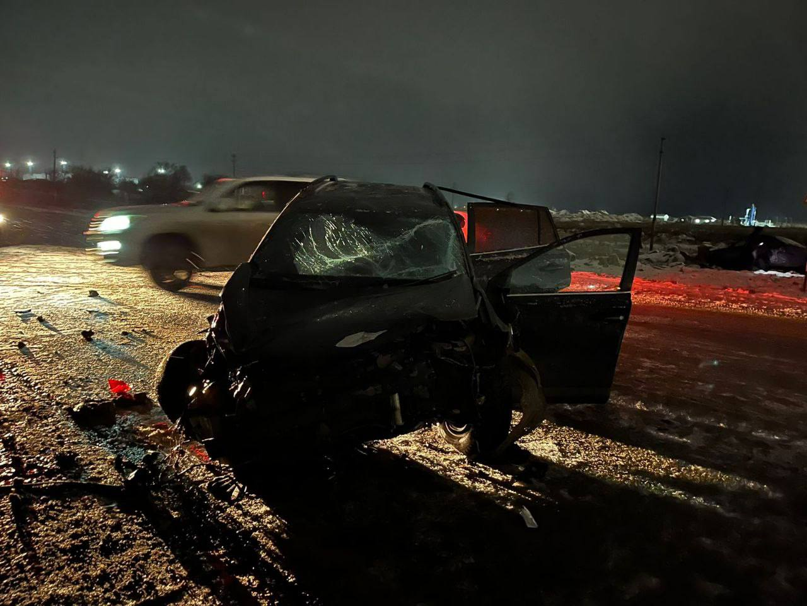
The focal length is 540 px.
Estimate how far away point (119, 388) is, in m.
4.63
